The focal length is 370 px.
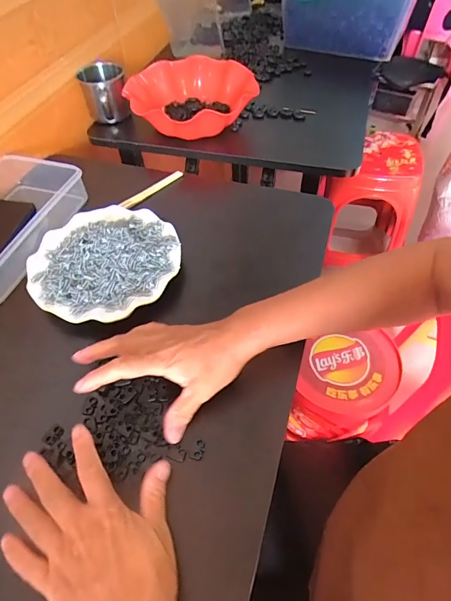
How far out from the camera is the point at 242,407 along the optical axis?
14.20 inches

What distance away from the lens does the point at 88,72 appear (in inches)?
27.09

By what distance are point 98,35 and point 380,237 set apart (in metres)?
1.235

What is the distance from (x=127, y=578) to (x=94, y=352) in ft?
0.629

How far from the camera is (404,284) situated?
0.363m

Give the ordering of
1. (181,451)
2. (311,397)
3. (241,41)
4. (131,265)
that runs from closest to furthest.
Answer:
(181,451) → (131,265) → (311,397) → (241,41)

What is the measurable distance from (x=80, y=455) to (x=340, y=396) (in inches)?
24.17

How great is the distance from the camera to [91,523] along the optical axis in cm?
28.4

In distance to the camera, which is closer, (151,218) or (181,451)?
(181,451)

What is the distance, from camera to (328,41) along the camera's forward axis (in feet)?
2.791

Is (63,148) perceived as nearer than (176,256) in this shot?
No

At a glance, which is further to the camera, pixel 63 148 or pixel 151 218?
pixel 63 148

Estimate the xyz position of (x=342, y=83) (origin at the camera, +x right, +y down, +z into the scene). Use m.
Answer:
(0.282, -0.522, 0.900)

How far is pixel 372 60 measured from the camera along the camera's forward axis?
2.836 ft

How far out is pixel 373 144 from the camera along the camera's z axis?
120.1 cm

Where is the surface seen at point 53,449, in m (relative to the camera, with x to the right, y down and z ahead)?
(-0.160, 0.139, 0.349)

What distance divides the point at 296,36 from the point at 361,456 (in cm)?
92.3

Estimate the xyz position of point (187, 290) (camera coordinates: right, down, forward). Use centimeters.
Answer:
(-4.7, -1.2, 46.1)

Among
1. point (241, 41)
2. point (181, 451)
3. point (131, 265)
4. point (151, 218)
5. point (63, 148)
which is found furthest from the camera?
point (241, 41)

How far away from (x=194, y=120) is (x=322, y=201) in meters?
0.249

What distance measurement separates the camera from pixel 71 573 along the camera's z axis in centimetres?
26.7

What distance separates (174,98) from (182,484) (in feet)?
2.257

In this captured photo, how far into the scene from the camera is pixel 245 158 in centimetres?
63.2
